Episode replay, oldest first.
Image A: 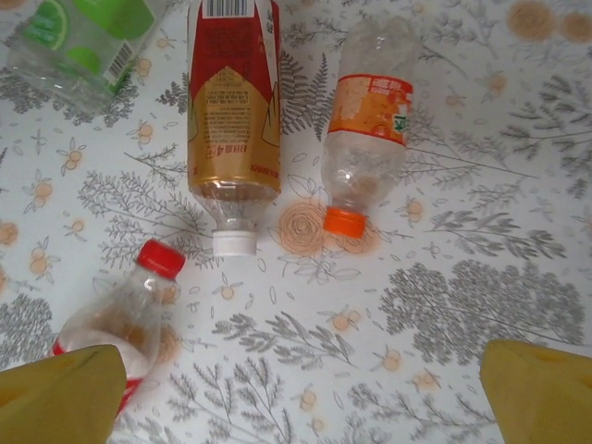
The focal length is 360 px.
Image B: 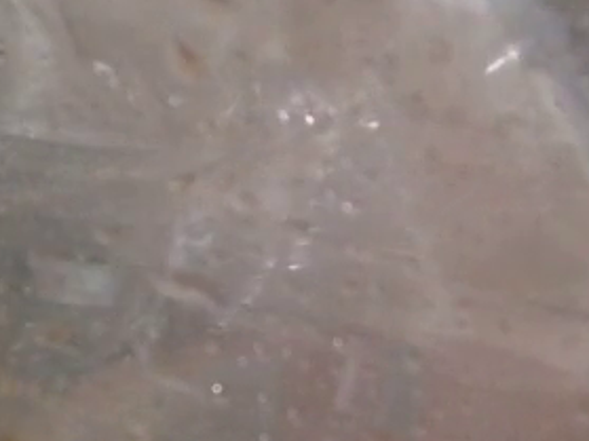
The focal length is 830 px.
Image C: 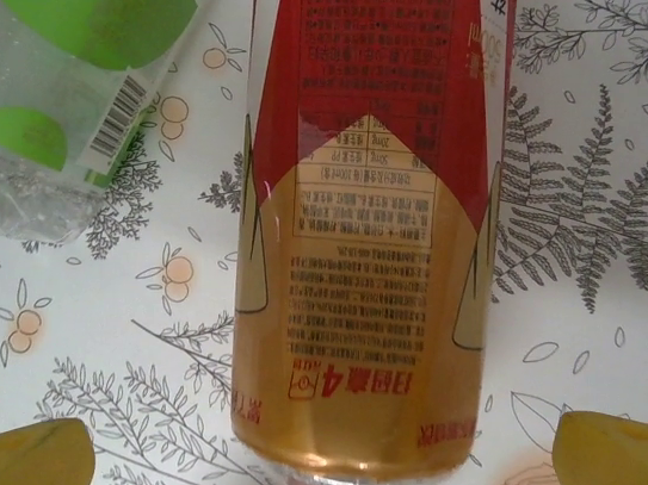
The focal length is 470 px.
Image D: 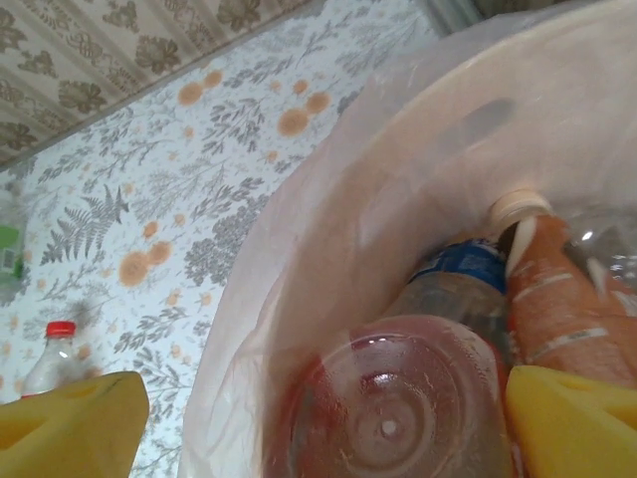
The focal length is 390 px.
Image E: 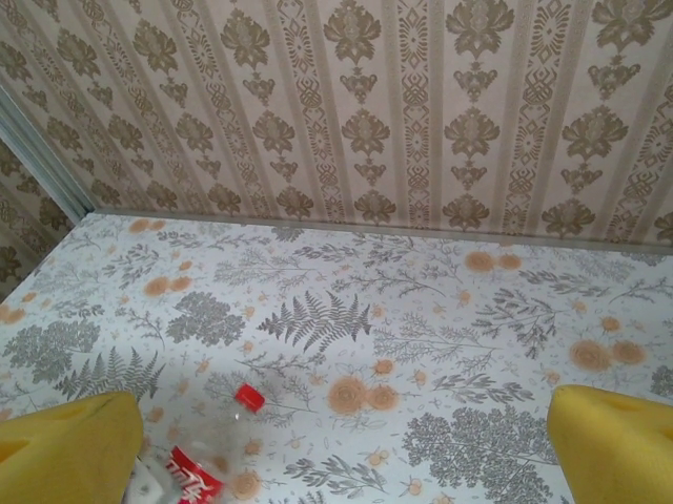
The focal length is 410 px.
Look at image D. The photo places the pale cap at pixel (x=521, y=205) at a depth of 8.2 inches.
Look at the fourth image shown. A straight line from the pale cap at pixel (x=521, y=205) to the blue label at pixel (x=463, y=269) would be 1.9 inches long.
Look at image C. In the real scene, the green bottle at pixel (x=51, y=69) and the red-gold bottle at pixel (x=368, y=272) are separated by 3.9 inches, point to point.
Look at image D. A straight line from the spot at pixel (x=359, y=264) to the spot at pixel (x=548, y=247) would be 3.5 inches long.
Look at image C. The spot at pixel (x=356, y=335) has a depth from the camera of 3.9 inches.
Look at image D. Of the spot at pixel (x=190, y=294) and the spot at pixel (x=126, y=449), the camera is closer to the spot at pixel (x=126, y=449).
